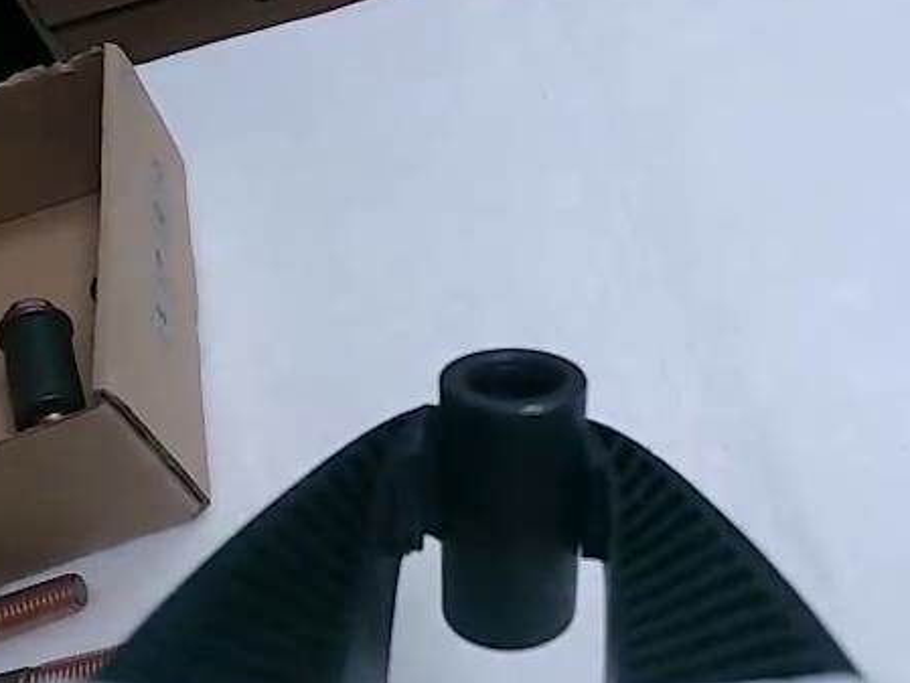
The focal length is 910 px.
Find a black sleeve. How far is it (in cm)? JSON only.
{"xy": [513, 495], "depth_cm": 12.2}
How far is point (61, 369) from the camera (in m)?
0.241
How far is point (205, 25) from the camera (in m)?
0.923
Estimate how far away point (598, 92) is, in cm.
29.8
